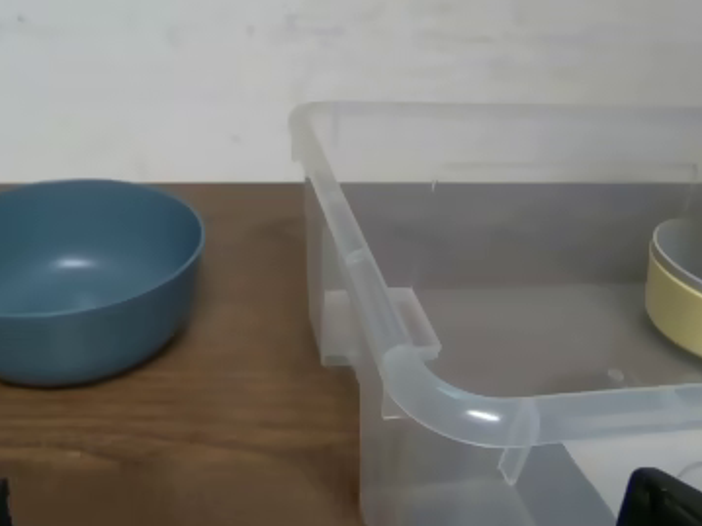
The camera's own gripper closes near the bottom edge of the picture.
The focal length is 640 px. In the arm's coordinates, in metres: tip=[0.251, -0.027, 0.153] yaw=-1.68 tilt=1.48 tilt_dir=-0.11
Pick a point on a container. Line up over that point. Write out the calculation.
Container: at (487, 206)
Going straight down, the gripper lands: below the picture
Offset right in the picture: about 0.128 m
Offset up in the picture: about 0.320 m
Picture right, in the arm's axes = (cos(yaw), sin(yaw)) = (cos(-1.68), sin(-1.68)) = (-0.109, -0.994)
Picture up, in the arm's axes = (-sin(yaw), cos(yaw)) = (0.994, -0.109)
Move = offset right * picture right + offset up * picture up = 0.128 * (-0.109, -0.994) + 0.320 * (0.994, -0.109) = (0.304, -0.162) m
Goal = tip + move = (0.251, -0.027) + (0.304, -0.162) = (0.555, -0.189) m
Length of the move = sqrt(0.304^2 + (-0.162)^2) = 0.344 m
Lined up already (within 0.02 m)? 0.344 >= 0.02, so no
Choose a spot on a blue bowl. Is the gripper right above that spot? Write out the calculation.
Blue bowl: at (49, 272)
Going straight down, the gripper lands: below the picture
Offset right in the picture: about -0.161 m
Offset up in the picture: about 0.306 m
Picture right, in the arm's axes = (cos(yaw), sin(yaw)) = (cos(-1.68), sin(-1.68)) = (-0.109, -0.994)
Picture up, in the arm's axes = (-sin(yaw), cos(yaw)) = (0.994, -0.109)
Move = offset right * picture right + offset up * picture up = -0.161 * (-0.109, -0.994) + 0.306 * (0.994, -0.109) = (0.322, 0.127) m
Goal = tip + move = (0.251, -0.027) + (0.322, 0.127) = (0.573, 0.100) m
Length of the move = sqrt(0.322^2 + 0.127^2) = 0.346 m
Lined up (within 0.02 m)? 0.346 >= 0.02, so no
